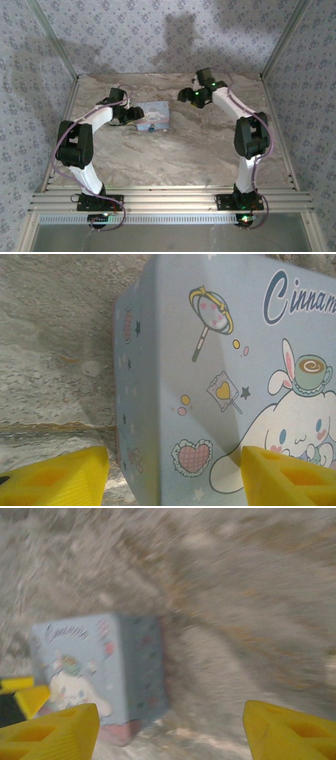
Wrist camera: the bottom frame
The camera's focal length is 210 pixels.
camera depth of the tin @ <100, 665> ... 8 inches
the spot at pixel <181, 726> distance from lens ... 10 inches
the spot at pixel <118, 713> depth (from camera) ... 8 inches
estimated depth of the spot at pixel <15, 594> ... 18 inches
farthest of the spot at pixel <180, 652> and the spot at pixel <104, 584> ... the spot at pixel <104, 584>
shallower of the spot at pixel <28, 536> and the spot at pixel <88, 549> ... the spot at pixel <88, 549>
